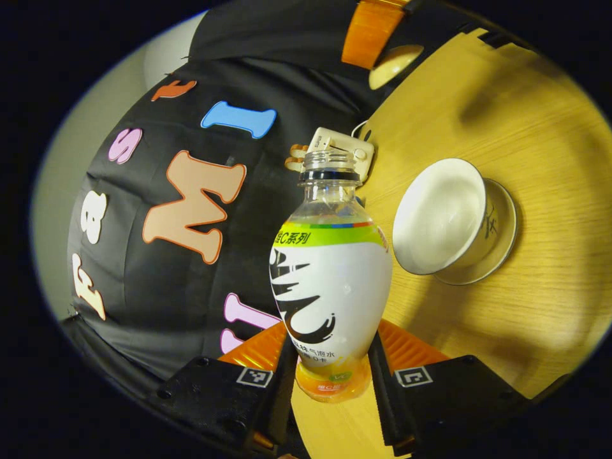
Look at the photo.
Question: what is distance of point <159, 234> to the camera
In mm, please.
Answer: The camera is 555 mm from point <159, 234>.

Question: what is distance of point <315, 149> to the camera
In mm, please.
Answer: The camera is 403 mm from point <315, 149>.

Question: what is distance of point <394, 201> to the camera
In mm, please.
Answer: The camera is 303 mm from point <394, 201>.

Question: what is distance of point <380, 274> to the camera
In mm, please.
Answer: The camera is 80 mm from point <380, 274>.

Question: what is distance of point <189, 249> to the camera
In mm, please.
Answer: The camera is 571 mm from point <189, 249>.

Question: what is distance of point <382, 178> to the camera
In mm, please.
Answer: The camera is 378 mm from point <382, 178>.

